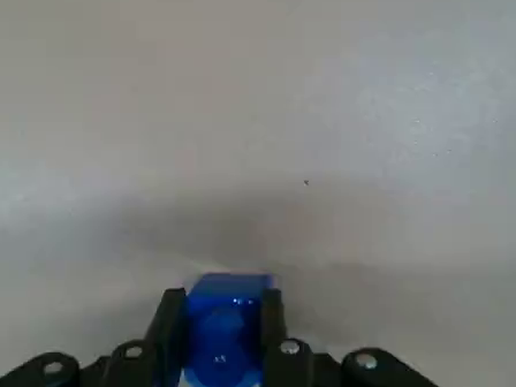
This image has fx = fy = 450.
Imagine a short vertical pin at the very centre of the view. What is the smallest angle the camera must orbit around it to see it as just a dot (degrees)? 8
